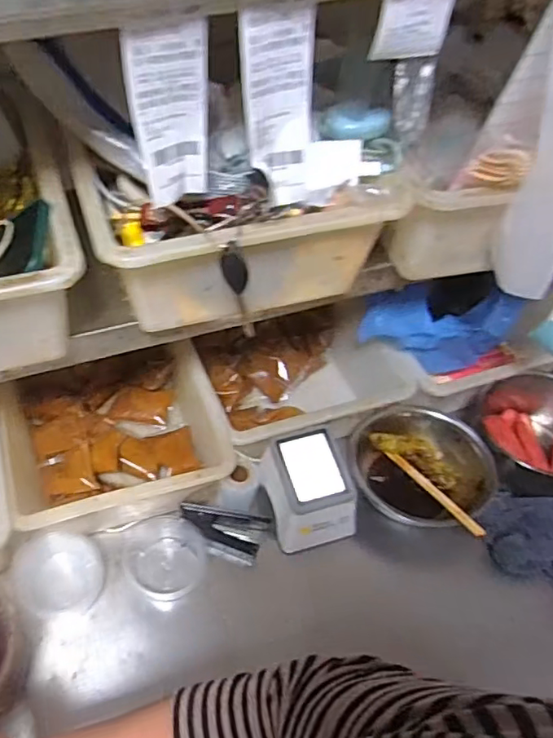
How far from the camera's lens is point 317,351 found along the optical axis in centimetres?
92.3

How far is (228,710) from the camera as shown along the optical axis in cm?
37.6

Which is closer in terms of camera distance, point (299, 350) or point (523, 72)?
point (523, 72)

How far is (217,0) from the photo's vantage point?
38.2 cm

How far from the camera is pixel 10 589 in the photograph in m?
0.613

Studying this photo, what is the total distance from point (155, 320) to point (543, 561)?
568mm

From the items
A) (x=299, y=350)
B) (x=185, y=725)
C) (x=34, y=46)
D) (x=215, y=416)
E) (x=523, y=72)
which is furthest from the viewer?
(x=299, y=350)

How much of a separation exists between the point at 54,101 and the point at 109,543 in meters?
0.487

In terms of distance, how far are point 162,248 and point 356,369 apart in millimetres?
519

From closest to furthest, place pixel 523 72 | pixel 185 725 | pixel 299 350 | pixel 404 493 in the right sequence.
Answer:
pixel 185 725
pixel 523 72
pixel 404 493
pixel 299 350

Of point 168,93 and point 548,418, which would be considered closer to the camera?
point 168,93

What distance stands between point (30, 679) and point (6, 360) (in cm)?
37.4

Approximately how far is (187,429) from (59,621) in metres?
0.309

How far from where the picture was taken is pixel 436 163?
28.83 inches

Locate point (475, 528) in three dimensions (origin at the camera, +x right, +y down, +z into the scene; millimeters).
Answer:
(235, 197, 699)

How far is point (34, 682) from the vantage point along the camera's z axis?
1.856ft

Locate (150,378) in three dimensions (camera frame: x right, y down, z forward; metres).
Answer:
(-0.194, 0.019, 0.832)

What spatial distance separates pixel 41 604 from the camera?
2.032ft

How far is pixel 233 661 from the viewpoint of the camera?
645 millimetres

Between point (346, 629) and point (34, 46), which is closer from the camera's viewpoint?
point (34, 46)

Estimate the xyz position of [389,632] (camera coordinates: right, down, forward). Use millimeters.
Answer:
(147, 353, 737)

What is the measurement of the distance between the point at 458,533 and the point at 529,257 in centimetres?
35.9

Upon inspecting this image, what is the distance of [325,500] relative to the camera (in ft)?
2.261
